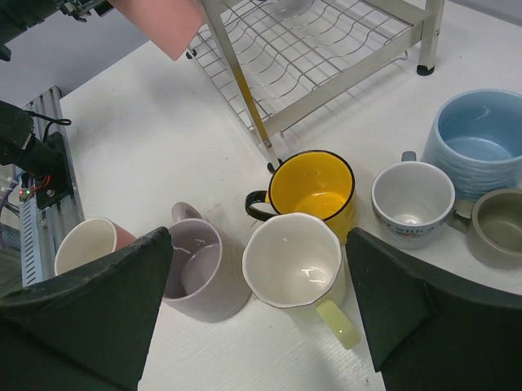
(1) Which is horizontally closer to the image's left edge, the grey-green cup at (490,221) or the pink mug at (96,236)?
A: the pink mug B: the grey-green cup
Solution: A
(2) Would tapping the grey-green cup at (490,221) from the left move it closer to the middle of the image?
A: yes B: no
Solution: B
(3) If each object's y is its pixel distance from the top edge of the image, which is nearer zero, the grey-green cup at (490,221) or the grey-blue cup at (474,142)?
A: the grey-green cup B: the grey-blue cup
Solution: B
(4) Would rotating the camera to the left push the pink mug further from the centre of view?
A: no B: yes
Solution: A
